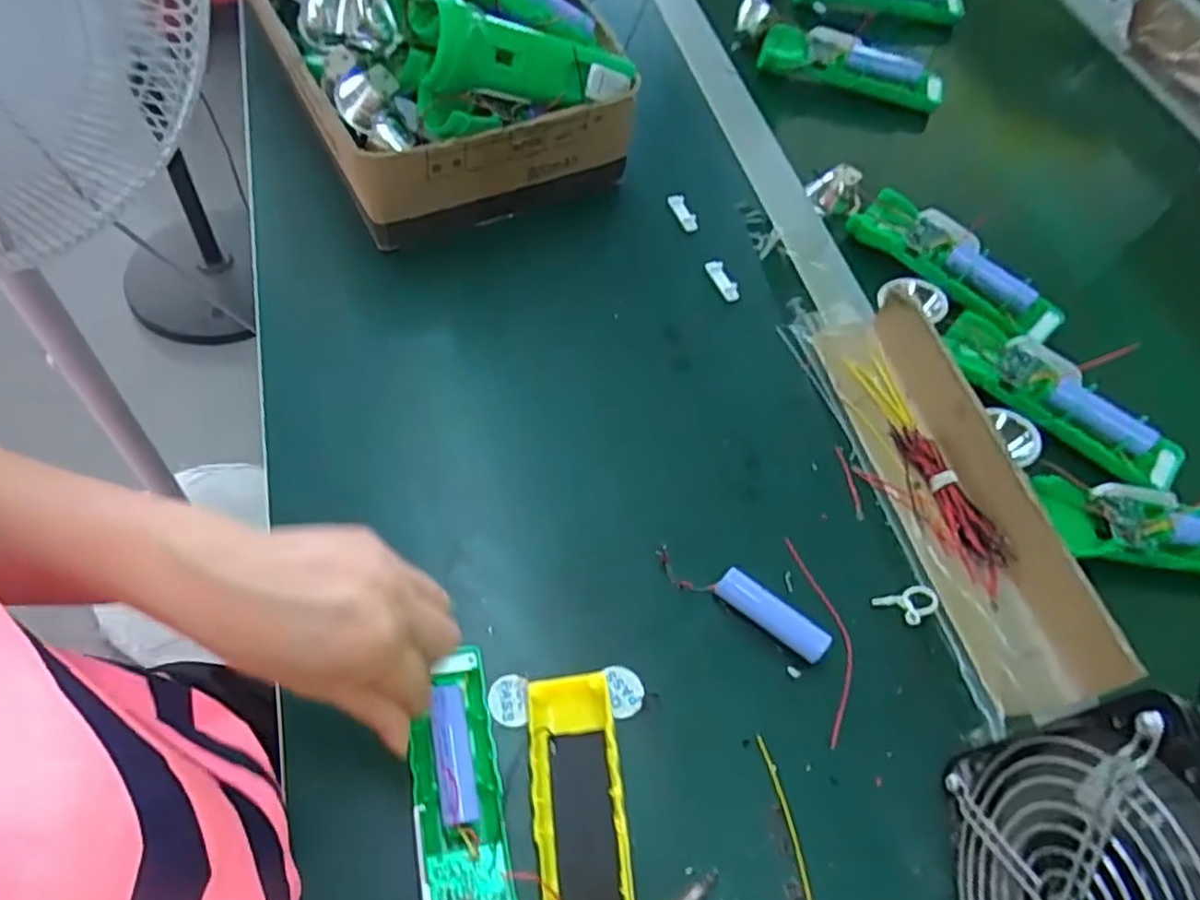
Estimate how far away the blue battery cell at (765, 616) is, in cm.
41.2
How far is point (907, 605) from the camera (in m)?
0.421
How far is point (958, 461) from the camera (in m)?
0.429
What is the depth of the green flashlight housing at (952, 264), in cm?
55.5
